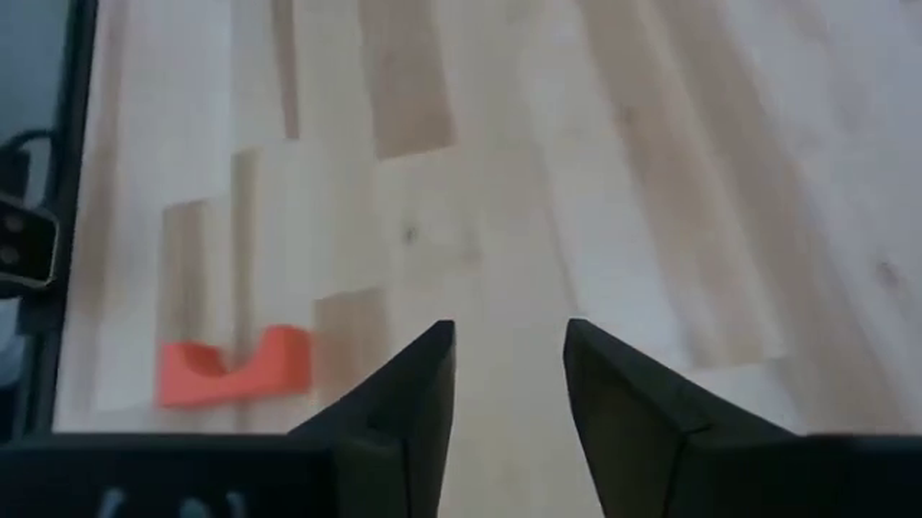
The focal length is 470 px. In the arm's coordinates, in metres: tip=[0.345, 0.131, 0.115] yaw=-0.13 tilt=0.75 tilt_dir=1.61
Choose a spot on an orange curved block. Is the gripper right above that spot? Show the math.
Orange curved block: at (196, 383)
Where the gripper would land: (529, 395)
Gap right in the picture ≈ -0.142 m
Gap up in the picture ≈ 0.002 m
Picture right, in the arm's axes = (cos(yaw), sin(yaw)) = (cos(-0.13), sin(-0.13)) = (0.992, -0.130)
Picture up, in the arm's axes = (-sin(yaw), cos(yaw)) = (0.130, 0.992)
Move = gap right × picture right + gap up × picture up = -0.142 × (0.992, -0.130) + 0.002 × (0.130, 0.992) = (-0.141, 0.020) m
Goal = tip + move = (0.345, 0.131) + (-0.141, 0.020) = (0.204, 0.151) m
Length of the move = √((-0.141)² + 0.020²) = 0.142 m
Lined up (within 0.02 m)? 0.142 ≥ 0.02, so no
